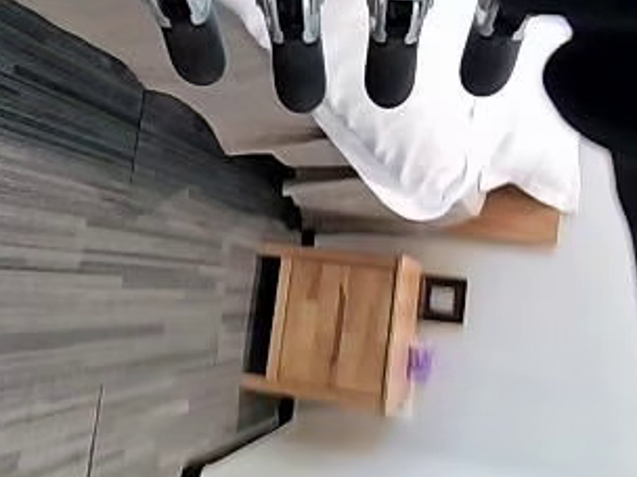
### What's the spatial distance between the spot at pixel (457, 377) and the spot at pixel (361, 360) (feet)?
My estimate is 1.0 ft.

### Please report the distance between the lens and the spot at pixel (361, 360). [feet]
About 5.0 ft from the camera.

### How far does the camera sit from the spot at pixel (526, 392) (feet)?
Looks like 5.3 ft.

